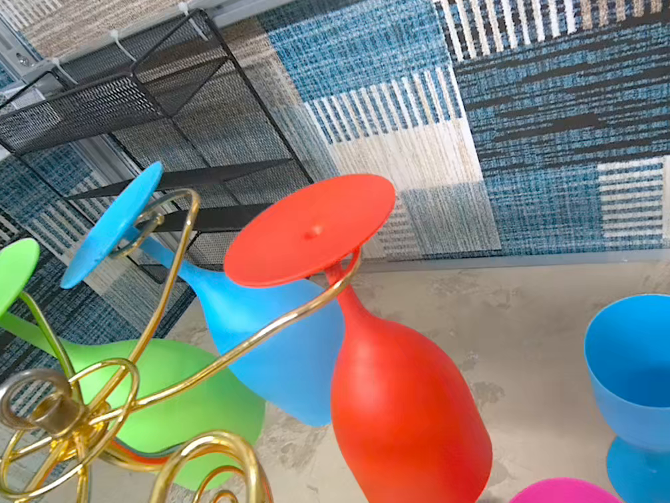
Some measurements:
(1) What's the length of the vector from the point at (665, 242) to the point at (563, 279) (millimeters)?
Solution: My estimate is 138 mm.
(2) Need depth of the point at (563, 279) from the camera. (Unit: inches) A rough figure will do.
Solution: I'd estimate 20 in.
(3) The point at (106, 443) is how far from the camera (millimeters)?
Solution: Estimated at 188 mm.
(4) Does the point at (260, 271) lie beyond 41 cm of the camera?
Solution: no
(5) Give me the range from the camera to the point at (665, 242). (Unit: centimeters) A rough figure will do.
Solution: I'd say 50 cm.
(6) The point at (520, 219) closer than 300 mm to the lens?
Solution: no
